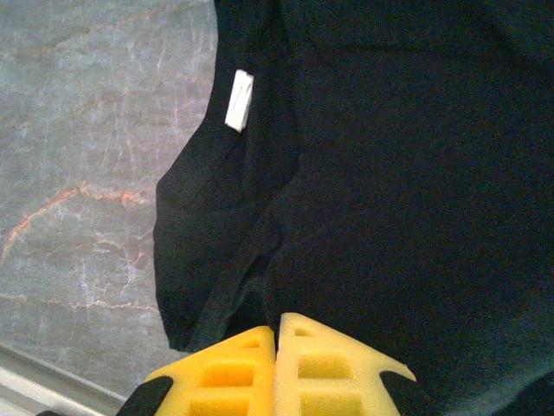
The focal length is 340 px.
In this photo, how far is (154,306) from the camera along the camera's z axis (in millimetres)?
214

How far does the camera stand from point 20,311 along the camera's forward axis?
0.778ft

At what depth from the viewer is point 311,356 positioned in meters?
0.07

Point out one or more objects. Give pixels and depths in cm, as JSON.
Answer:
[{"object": "small white label", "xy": [240, 101], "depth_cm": 20.1}, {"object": "black t-shirt", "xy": [389, 173], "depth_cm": 17.5}]

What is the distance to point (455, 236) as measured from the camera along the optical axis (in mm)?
164

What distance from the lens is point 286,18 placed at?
0.656 feet

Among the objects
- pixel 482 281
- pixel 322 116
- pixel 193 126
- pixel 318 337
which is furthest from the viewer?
pixel 193 126

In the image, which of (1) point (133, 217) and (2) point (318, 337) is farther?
(1) point (133, 217)

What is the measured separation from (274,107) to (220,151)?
4.1cm

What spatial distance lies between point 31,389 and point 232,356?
24.0 cm

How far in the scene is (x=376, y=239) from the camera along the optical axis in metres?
0.17

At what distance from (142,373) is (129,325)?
1.20 inches

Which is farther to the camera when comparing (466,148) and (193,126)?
(193,126)

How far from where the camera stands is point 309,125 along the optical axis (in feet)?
0.62

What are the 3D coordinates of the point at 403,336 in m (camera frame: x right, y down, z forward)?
(0.062, 0.060, 0.160)

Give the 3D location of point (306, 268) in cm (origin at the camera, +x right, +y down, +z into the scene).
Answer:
(1.7, 3.0, 17.3)

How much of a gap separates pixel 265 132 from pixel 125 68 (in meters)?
0.12

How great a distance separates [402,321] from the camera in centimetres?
16.1
